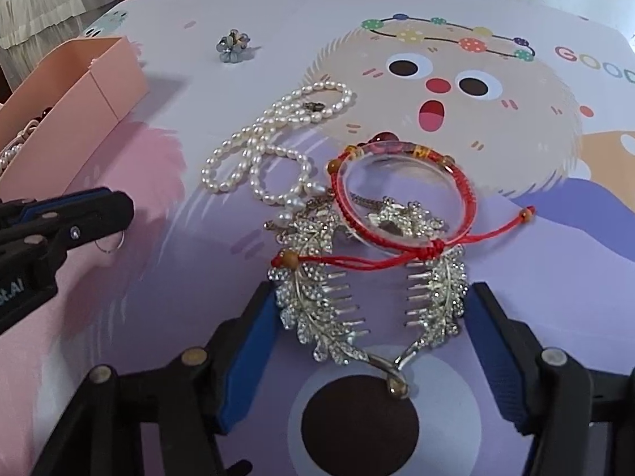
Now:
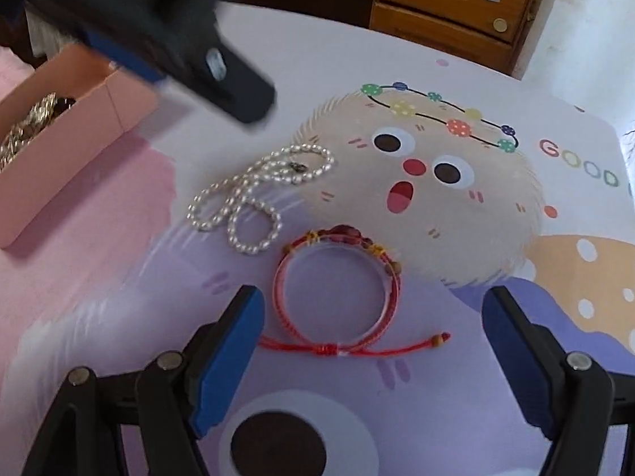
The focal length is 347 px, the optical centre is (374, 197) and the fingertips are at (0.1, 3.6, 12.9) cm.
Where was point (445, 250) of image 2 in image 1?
[494, 160]
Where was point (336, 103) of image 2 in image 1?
[339, 43]
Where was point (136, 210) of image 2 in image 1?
[145, 190]
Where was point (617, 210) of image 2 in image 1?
out of view
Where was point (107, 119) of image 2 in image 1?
[98, 110]
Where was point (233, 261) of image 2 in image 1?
[263, 215]
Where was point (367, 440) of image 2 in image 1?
[463, 391]
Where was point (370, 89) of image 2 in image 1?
[371, 23]
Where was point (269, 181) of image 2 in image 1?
[286, 125]
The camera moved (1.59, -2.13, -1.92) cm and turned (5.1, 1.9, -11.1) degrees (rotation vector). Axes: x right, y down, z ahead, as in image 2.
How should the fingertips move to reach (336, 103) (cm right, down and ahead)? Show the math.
Same point in image 1: (339, 43)
Lens distortion: too large to triangulate
Depth by eye ~ 25.4 cm
Right of the camera = (x - centre x) * depth / focal length = (336 - 374) * 25.4 / 347 = -2.8 cm
Down from the camera = (y - centre y) * depth / focal length = (103 - 197) * 25.4 / 347 = -6.9 cm
From the fingertips = (right, down, depth) - fingertips = (-2.8, -6.9, 25.4) - (0.1, 3.6, 12.9) = (-2.9, -10.5, 12.5) cm
Is that point where the fingertips would close? no
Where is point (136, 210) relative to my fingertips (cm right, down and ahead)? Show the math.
Same point in image 1: (145, 190)
Lens distortion: too large to triangulate
Depth by eye ~ 17.3 cm
Right of the camera ~ -14.3 cm
Down from the camera ~ 0.8 cm
From the fingertips = (right, down, depth) - fingertips = (-14.3, 0.8, 17.3) - (0.1, 3.6, 12.9) = (-14.4, -2.8, 4.4) cm
Is that point where the fingertips would close? no
